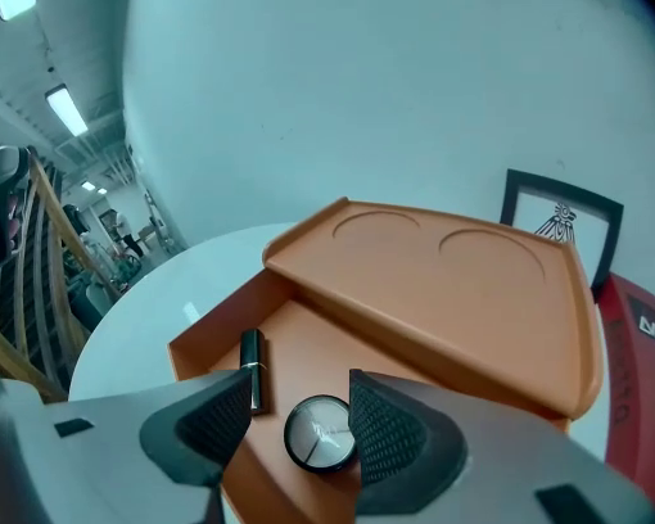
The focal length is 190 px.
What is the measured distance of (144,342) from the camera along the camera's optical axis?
20.3cm

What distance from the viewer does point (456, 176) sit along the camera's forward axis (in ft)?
0.755

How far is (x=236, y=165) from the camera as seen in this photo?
0.524m

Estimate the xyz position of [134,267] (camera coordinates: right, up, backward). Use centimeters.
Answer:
(-334.4, -3.3, -241.6)

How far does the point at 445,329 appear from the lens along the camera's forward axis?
94 mm

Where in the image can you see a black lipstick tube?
(253, 366)

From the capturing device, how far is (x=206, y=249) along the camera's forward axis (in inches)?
17.00

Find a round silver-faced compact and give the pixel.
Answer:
(321, 436)

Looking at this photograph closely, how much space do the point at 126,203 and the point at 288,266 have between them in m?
4.884

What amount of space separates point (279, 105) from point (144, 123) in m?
1.587

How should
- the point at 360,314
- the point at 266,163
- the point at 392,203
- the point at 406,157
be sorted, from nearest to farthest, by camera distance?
the point at 360,314 → the point at 406,157 → the point at 392,203 → the point at 266,163

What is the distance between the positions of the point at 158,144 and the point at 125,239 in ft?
10.765

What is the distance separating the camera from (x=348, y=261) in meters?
0.155

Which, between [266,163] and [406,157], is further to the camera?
[266,163]

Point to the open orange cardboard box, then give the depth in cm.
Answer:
[216,330], 15.4 cm

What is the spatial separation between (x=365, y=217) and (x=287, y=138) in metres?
0.285

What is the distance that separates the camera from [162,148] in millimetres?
905

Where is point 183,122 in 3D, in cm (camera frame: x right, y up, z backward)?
(-56.8, 60.0, -58.3)

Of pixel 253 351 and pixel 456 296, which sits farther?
pixel 253 351

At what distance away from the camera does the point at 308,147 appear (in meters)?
0.347
